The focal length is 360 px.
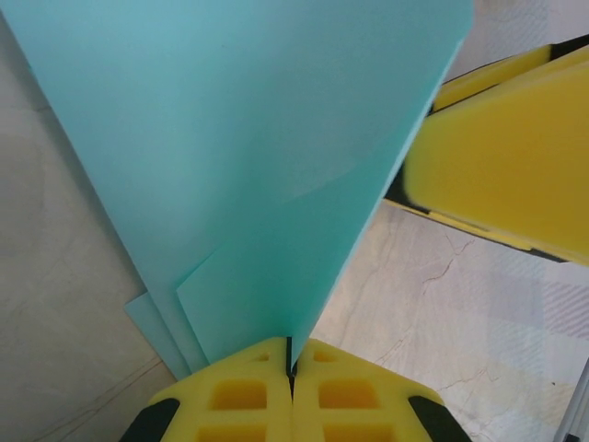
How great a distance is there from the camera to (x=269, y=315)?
86 mm

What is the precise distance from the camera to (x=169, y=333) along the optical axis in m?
0.077

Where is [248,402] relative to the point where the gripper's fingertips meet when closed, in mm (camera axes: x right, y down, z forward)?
(-9, 0, -23)

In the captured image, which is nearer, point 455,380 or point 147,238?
point 147,238

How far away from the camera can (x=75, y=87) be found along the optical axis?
0.203 feet

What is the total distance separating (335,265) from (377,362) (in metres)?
0.067

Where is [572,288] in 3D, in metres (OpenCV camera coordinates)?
(0.305, 0.071, 0.384)

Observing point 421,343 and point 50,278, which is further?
point 421,343

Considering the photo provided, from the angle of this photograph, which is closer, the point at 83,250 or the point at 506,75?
the point at 83,250

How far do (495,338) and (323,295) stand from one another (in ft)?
0.617

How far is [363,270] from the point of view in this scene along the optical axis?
0.123 metres

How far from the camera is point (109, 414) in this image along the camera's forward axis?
0.069 m

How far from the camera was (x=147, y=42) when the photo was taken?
68 millimetres

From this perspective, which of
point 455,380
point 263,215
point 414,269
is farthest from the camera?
point 455,380

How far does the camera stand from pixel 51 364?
62mm

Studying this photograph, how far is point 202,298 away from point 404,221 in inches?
3.50

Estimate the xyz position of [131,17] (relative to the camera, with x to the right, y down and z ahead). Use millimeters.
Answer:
(-29, -38, 66)

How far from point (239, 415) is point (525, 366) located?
0.296m

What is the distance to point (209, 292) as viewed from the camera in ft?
0.267

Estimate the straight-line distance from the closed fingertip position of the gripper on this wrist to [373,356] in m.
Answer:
0.049

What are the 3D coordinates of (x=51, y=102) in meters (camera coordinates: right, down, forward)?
(-0.040, -0.020, 0.060)

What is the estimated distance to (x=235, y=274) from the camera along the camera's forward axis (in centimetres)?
8.3

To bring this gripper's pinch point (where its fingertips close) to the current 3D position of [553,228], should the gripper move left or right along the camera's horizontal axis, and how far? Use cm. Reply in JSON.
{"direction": "right", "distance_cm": 4.2}

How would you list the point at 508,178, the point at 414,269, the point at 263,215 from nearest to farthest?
the point at 508,178
the point at 263,215
the point at 414,269

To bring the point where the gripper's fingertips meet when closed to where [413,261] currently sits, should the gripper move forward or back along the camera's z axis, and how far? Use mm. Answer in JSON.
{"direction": "forward", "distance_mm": 54}

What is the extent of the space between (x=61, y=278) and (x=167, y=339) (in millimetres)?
25

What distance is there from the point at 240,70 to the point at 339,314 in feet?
0.254
